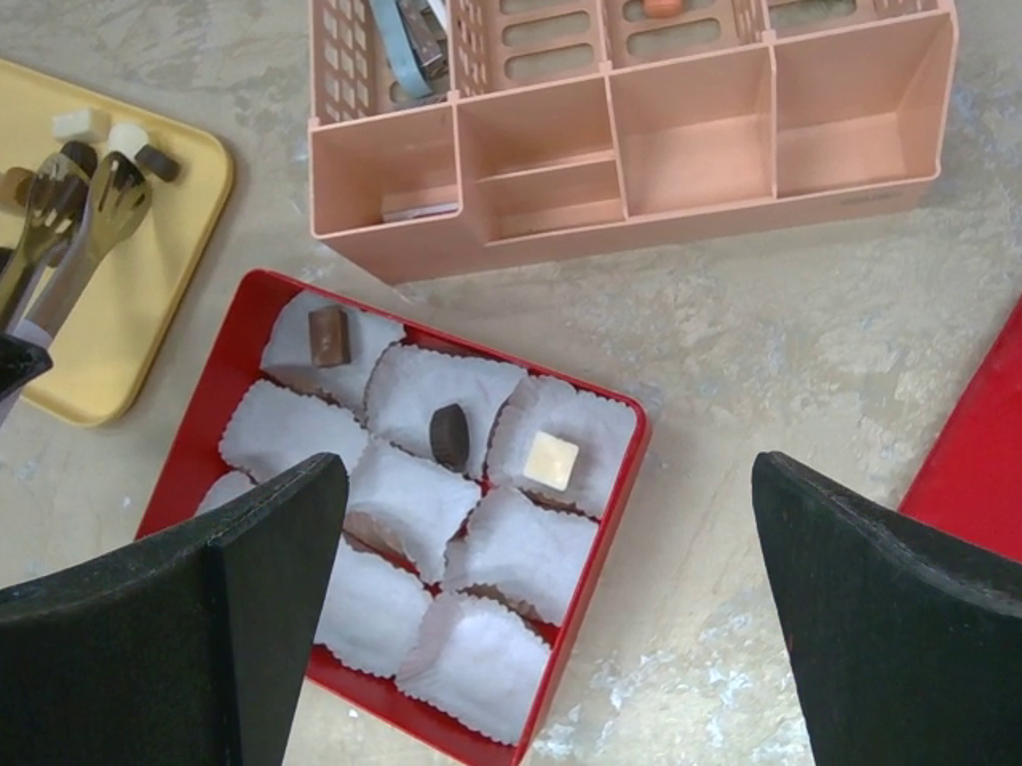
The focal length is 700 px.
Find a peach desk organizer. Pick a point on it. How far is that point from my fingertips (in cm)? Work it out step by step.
Where the fingertips would meet: pixel (546, 465), depth ≈ 15.0 cm
Peach desk organizer: pixel (594, 110), depth ≈ 37.4 cm
Ahead = object depth - fingertip depth = 37.4 - 15.0 = 22.4 cm
Right of the fingertips ≈ 2.3 cm
Down from the fingertips ≈ -16.9 cm
Distance = √(ahead² + right² + down²) = √(22.4² + 2.3² + (-16.9)²) = 28.2 cm
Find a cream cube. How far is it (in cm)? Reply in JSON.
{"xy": [553, 455], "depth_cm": 39.2}
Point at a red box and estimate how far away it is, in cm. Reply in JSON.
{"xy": [195, 466], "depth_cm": 41.8}
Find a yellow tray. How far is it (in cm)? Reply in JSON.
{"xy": [11, 99], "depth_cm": 52.7}
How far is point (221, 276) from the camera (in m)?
0.474
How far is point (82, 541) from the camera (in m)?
0.466
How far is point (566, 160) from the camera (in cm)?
42.0
